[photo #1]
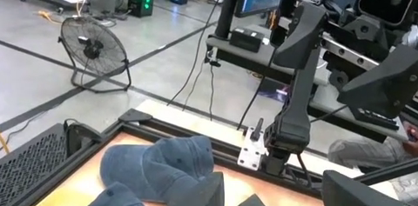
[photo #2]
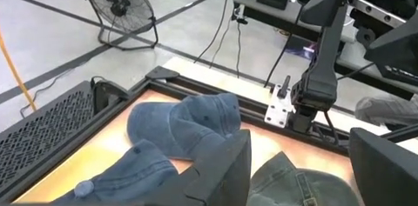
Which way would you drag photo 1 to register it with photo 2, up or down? up
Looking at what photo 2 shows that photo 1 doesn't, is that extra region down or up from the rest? down
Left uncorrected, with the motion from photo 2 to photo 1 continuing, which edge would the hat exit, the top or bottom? bottom
